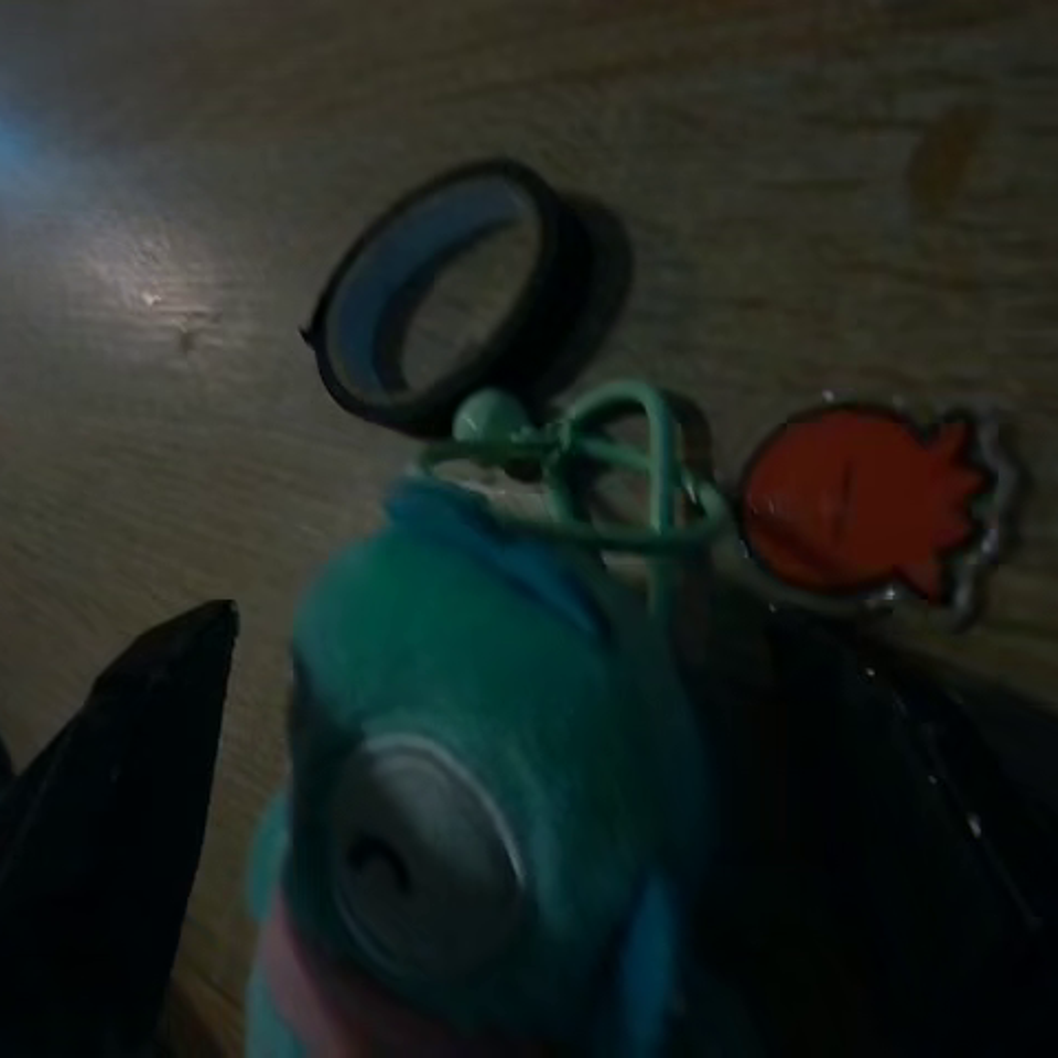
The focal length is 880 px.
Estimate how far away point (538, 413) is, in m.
0.145
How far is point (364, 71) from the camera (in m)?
0.188
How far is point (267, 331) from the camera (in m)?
0.192
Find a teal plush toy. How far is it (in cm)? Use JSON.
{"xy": [481, 849], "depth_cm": 7.6}
